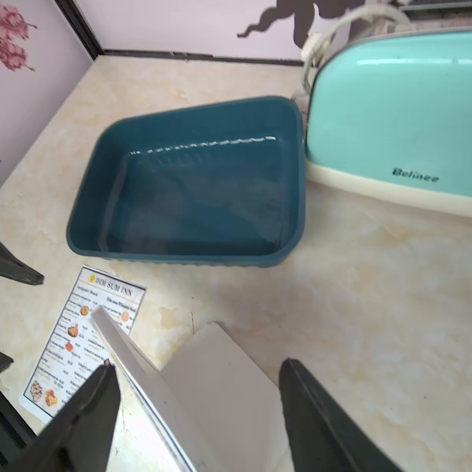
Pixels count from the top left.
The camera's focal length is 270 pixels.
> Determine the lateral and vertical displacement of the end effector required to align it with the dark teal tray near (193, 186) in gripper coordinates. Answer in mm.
13 mm to the left and 60 mm down
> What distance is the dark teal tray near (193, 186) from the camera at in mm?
471 mm
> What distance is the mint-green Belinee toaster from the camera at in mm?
236 mm
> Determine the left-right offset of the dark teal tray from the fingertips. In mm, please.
13 mm to the left
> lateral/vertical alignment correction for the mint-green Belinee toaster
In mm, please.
221 mm to the right and 70 mm up
